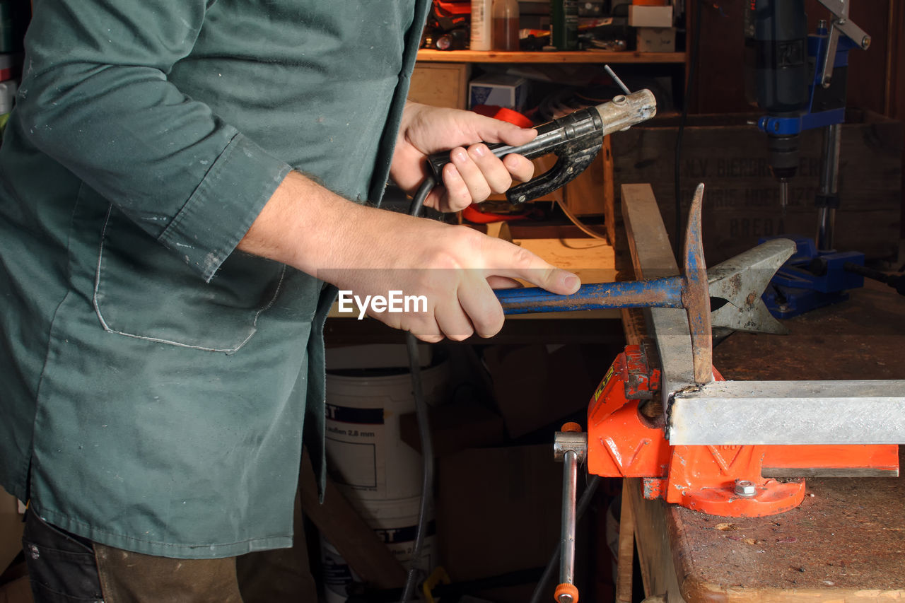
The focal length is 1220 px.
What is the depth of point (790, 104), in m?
1.47
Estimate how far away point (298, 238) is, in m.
0.99
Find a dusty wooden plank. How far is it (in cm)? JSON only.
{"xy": [549, 56], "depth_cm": 192.8}
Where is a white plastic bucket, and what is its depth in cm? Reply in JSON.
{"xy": [377, 431], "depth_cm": 173.4}
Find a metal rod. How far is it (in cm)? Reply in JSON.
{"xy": [568, 519], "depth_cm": 103.9}
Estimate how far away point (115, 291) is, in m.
1.07
